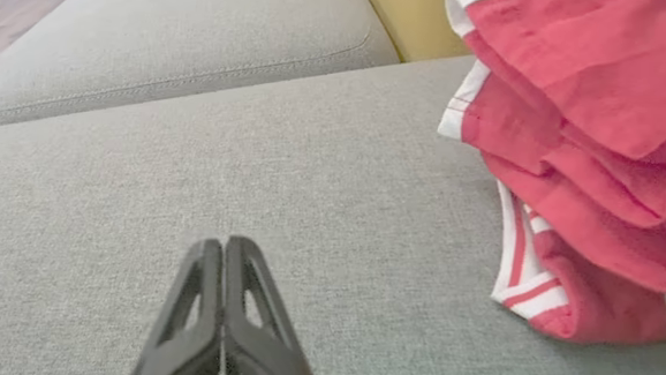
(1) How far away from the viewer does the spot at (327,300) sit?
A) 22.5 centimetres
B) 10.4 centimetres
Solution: A
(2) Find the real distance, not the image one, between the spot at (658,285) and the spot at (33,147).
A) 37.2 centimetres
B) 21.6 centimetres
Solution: A
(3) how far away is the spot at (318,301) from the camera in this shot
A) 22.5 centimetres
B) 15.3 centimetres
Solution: A
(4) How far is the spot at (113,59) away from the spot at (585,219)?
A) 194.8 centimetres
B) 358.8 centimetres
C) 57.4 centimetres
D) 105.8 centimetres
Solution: C
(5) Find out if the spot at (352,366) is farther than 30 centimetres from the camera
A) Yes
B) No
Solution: B
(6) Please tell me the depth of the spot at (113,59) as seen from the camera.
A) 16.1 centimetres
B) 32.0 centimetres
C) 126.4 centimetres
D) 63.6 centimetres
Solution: D
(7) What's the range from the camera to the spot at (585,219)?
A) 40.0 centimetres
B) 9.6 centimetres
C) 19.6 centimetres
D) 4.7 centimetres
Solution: C
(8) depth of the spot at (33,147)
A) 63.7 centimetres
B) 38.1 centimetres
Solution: B
